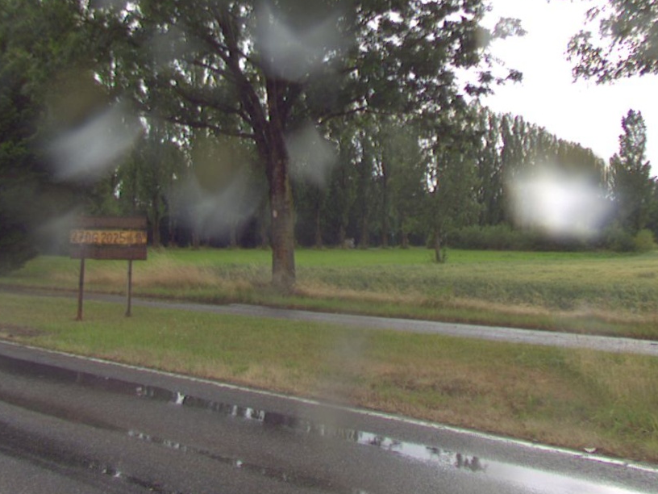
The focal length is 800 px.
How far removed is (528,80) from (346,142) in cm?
561

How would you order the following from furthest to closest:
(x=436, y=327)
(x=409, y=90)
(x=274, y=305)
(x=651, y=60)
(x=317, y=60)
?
(x=317, y=60) → (x=409, y=90) → (x=274, y=305) → (x=436, y=327) → (x=651, y=60)

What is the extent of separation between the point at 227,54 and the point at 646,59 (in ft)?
41.3

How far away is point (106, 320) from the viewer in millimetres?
14326

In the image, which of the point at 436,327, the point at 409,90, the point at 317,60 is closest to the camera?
the point at 436,327

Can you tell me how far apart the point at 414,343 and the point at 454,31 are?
8650 mm

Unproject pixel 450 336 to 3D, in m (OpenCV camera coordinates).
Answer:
(1.79, 1.29, 12.24)

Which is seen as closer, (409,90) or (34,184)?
(409,90)

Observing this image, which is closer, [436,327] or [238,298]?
[436,327]

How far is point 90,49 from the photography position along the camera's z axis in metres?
18.4

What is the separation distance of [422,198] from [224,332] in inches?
1727

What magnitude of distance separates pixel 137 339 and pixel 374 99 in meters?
8.54

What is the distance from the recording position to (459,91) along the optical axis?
21.2m

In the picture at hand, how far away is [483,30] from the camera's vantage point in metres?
18.6

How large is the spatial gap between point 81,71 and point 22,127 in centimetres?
701

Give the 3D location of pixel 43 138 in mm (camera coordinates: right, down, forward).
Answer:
(-9098, -3355, 25030)

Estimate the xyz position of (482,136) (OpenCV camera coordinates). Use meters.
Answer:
(3.79, -2.68, 20.19)

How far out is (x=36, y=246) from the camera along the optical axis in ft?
88.1

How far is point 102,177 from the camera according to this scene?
2625 centimetres

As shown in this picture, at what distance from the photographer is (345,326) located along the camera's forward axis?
43.8 ft

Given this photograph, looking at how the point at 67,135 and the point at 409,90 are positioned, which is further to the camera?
the point at 67,135

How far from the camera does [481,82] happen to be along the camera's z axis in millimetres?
19768

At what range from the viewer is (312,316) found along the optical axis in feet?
53.0
